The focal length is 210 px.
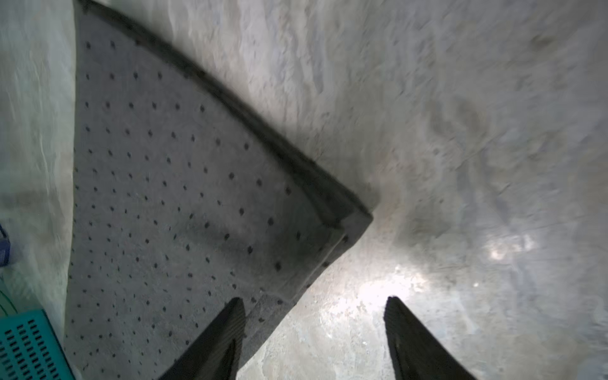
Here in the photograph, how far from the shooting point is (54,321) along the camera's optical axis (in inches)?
13.52

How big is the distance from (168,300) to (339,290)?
0.530 ft

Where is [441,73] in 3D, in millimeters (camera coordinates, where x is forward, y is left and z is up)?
(101, -64, 51)

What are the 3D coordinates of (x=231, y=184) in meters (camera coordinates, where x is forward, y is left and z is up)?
(0.147, 0.052, 0.003)

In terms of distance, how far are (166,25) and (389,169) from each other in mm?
191

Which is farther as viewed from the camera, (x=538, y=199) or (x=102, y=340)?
(x=102, y=340)

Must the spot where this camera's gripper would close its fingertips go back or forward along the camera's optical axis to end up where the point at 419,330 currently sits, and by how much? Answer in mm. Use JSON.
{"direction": "back", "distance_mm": 24}

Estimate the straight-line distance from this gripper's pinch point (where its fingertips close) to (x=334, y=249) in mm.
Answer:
38

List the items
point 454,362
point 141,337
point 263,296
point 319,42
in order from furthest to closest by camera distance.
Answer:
point 141,337 → point 263,296 → point 319,42 → point 454,362

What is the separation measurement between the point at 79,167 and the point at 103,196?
0.038 m

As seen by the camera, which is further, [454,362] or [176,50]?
[176,50]

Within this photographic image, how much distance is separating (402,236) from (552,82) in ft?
0.286

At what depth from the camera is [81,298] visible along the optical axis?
26.0 cm

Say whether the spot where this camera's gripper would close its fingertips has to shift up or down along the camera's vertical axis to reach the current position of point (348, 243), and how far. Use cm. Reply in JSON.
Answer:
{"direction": "up", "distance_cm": 2.0}

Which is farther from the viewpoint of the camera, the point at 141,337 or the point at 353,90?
the point at 141,337

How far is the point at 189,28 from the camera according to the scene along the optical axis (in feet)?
0.504

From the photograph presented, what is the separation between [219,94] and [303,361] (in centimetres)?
18.9

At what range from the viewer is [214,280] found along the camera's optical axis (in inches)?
6.68

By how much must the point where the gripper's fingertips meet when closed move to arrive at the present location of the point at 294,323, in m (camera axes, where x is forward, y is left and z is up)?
(0.062, 0.010, -0.042)

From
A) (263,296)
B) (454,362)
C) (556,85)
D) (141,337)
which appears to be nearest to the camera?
(454,362)

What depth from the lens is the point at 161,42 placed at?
0.162 metres

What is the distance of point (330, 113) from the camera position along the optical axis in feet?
0.407

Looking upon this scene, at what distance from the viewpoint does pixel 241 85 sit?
14.4 centimetres

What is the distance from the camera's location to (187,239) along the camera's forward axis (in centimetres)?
17.1

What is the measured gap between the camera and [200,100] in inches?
5.68

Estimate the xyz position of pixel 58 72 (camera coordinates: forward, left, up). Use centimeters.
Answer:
(22.9, 26.8, 11.7)

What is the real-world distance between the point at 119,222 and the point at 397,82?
258mm
